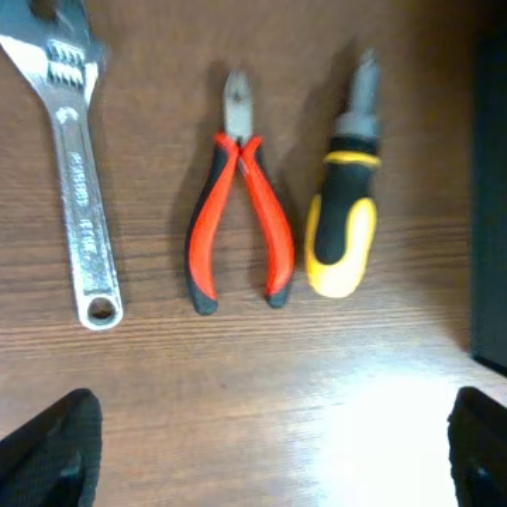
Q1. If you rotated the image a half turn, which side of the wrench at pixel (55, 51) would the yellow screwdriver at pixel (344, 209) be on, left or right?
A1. left

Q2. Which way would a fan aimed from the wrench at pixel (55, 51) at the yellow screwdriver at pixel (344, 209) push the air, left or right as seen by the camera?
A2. right

